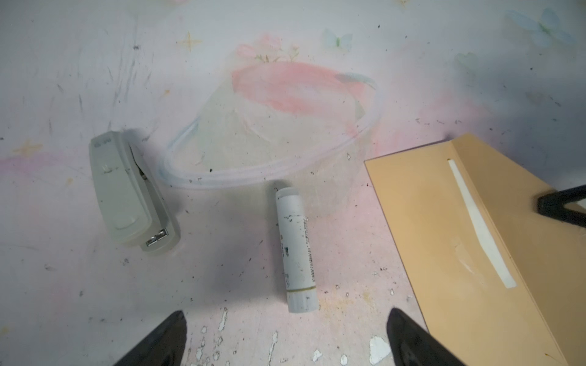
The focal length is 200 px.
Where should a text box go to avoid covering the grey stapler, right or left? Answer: Right
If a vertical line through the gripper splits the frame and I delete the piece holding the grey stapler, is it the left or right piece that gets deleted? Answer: Left
